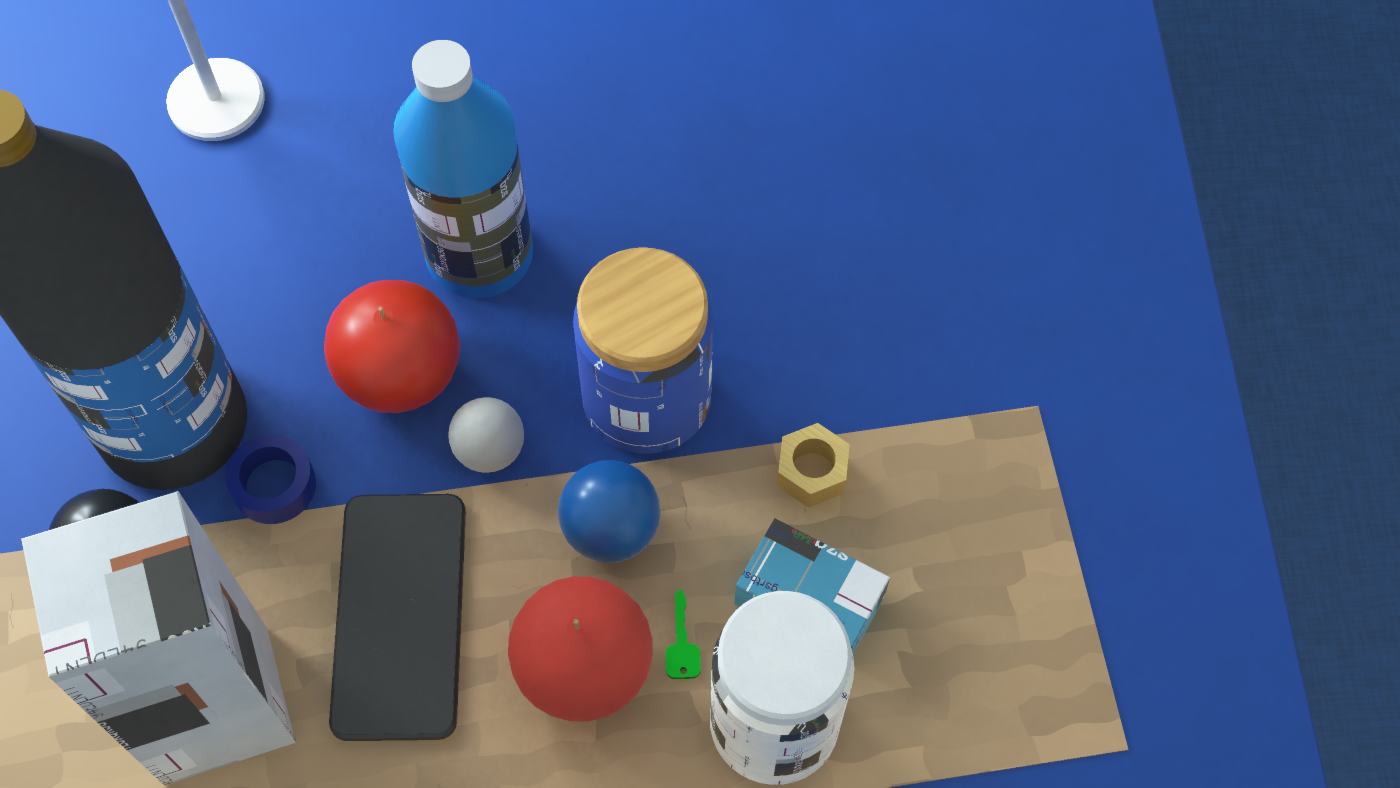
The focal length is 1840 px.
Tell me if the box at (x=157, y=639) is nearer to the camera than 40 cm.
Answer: no
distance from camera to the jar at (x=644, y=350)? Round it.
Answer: 96 cm
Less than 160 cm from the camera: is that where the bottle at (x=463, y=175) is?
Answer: yes
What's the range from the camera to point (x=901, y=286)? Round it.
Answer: 112 cm
